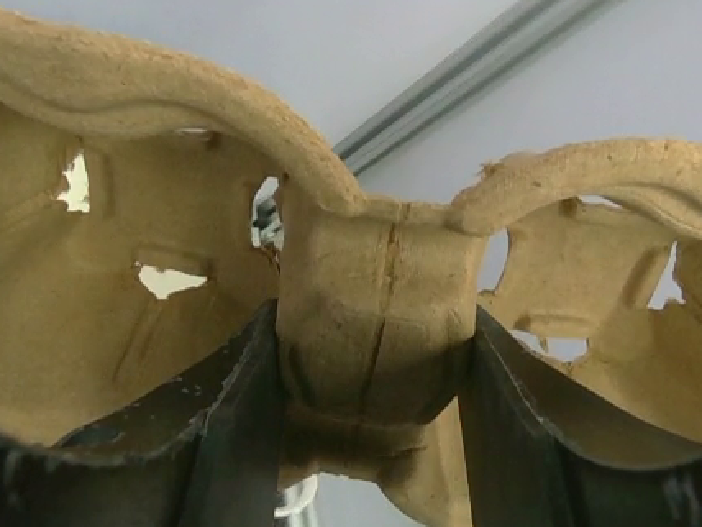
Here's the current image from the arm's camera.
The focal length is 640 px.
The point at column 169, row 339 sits 0.165 m from the camera.
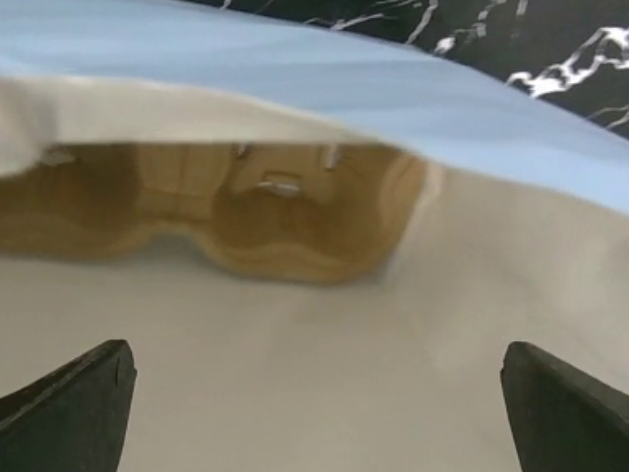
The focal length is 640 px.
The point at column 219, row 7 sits 0.287 m from the camera.
